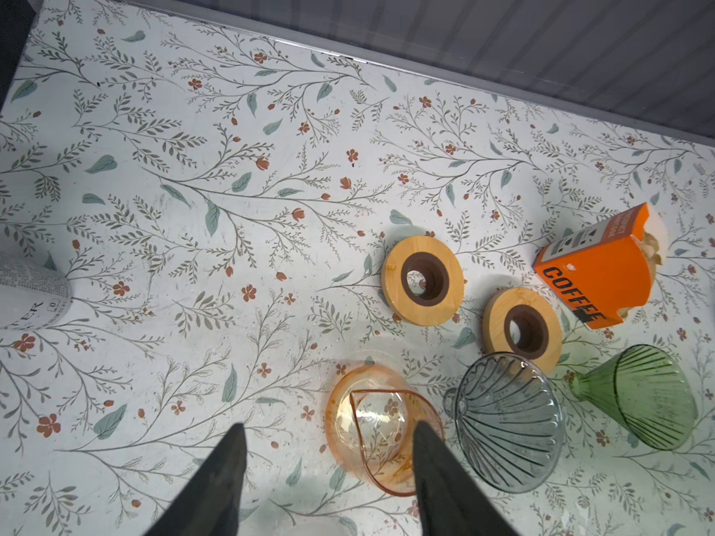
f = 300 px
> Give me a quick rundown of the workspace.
A white surface with a leaf and flower print holds coffee gear: an orange carton, ribbed clear and green cones, two wooden rings and an amber-tinted transparent piece. Two dark gripper fingers come in from the bottom edge. A dark grey ribbed panel runs along the top.
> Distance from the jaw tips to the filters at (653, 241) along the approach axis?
~23.4cm.
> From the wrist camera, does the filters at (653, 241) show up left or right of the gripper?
Right.
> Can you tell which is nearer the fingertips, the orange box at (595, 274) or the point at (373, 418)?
The point at (373, 418).
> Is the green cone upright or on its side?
On its side
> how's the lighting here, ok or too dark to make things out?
OK, objects are clearly visible
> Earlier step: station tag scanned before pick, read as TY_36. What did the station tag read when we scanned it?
The station tag read TY_36.
